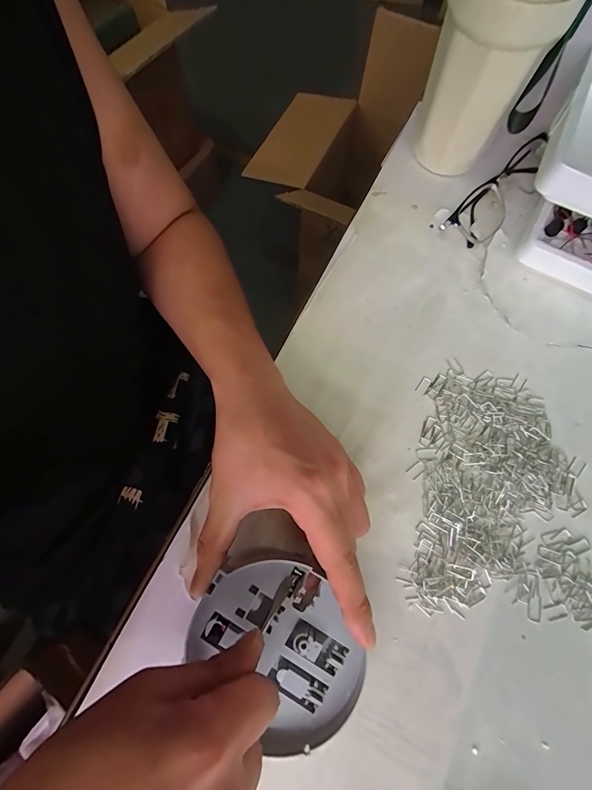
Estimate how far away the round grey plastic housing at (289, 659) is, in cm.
20.9
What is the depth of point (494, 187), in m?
0.316
